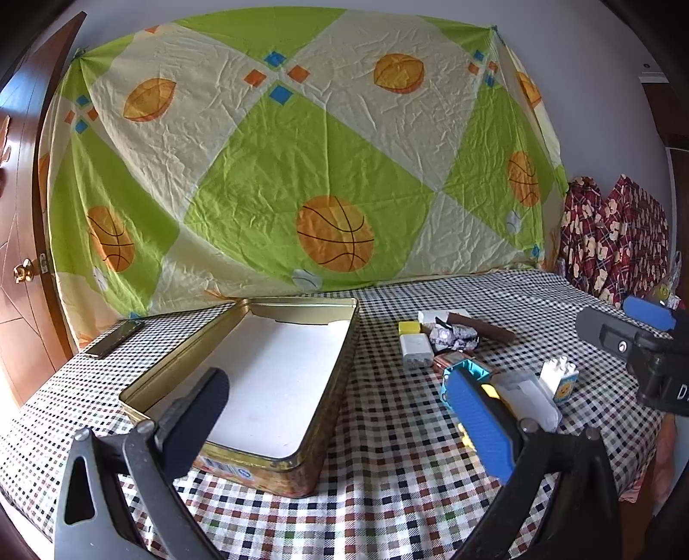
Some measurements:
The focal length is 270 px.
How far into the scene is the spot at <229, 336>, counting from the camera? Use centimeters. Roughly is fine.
Approx. 38 cm

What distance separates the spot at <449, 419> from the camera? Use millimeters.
Approx. 208 mm

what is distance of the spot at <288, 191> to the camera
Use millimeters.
Approx. 474 mm

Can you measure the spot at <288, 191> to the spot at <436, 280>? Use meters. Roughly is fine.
Approx. 0.38 m

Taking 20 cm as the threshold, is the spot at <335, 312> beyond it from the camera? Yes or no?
Yes

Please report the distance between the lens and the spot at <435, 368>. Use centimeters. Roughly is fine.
Approx. 28 cm

